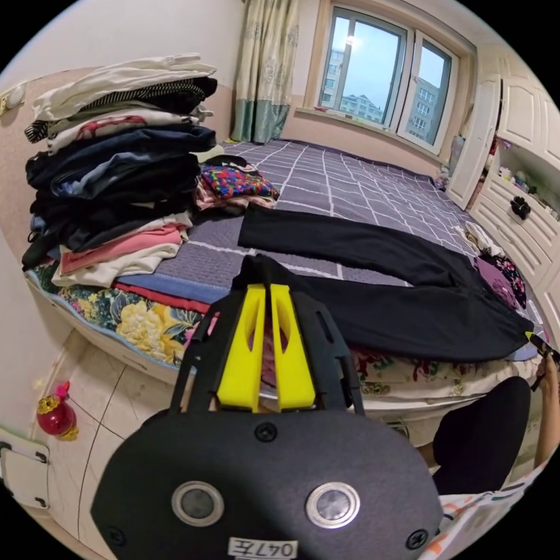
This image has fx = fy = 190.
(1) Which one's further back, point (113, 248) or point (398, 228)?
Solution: Point (398, 228) is deeper.
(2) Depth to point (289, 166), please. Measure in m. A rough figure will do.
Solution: I'd say 1.12 m.
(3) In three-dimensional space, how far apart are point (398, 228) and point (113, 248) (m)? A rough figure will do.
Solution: Roughly 1.01 m in a straight line.
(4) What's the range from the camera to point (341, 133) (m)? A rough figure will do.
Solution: Approximately 1.82 m.
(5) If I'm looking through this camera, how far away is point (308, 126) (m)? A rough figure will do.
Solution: Maybe 1.81 m.
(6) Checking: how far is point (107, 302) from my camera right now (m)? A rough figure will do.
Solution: Close to 0.30 m.
